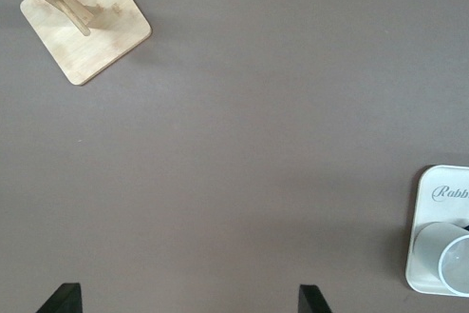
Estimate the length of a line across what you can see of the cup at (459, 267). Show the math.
Physical span ≈ 10.3 cm
Opposite edges: (459, 226), (459, 295)
Span in pixels = 295 - 226 = 69 px
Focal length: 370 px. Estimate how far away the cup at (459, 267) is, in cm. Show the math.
Distance = focal length × physical span / span in pixels = 370 × 10.3 / 69 = 55.2 cm
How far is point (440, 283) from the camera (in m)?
0.628
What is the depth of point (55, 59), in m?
0.603
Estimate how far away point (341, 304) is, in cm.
64.2
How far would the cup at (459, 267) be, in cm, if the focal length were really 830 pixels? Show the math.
Distance = focal length × physical span / span in pixels = 830 × 10.3 / 69 = 123.9 cm
